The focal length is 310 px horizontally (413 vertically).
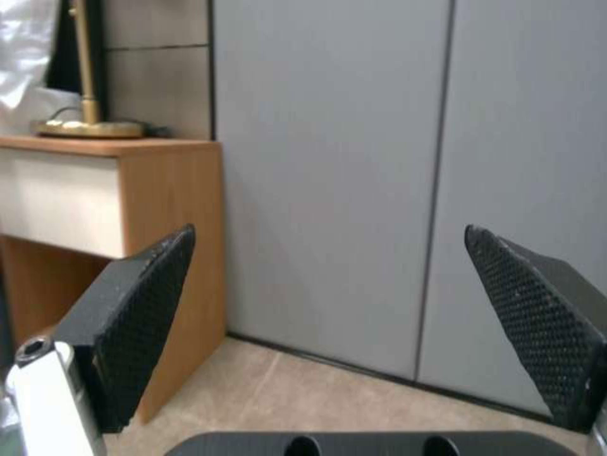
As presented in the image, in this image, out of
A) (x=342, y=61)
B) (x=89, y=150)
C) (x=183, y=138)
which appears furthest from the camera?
(x=183, y=138)

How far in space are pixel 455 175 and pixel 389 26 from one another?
28.1 centimetres

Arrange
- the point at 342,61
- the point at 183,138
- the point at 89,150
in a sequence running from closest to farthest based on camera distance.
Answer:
the point at 89,150 → the point at 342,61 → the point at 183,138

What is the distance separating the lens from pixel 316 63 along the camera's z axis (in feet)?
2.390

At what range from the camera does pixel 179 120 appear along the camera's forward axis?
0.897 m

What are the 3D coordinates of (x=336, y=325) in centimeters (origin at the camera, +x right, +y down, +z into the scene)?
(9.1, 20.7, 88.3)

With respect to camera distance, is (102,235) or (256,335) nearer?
(102,235)

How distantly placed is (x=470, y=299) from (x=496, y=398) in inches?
8.38

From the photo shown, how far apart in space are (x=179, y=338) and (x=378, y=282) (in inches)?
20.44

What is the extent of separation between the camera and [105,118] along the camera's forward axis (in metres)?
0.961

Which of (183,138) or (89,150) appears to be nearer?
(89,150)

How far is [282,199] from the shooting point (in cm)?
84.5

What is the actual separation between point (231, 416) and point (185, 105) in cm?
64.1

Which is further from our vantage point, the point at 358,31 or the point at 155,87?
the point at 155,87

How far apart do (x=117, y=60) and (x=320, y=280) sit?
0.786 m

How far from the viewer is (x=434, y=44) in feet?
2.084

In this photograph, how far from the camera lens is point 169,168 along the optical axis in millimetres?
680

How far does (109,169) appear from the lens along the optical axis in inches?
21.90

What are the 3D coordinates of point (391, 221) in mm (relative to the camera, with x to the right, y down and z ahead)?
(211, -12, 756)

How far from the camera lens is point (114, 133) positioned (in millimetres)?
728

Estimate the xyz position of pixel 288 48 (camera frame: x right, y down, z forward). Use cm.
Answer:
(-4.0, -32.7, 74.4)

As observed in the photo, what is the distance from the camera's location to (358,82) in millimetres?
706

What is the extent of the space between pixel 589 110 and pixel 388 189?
38.3cm
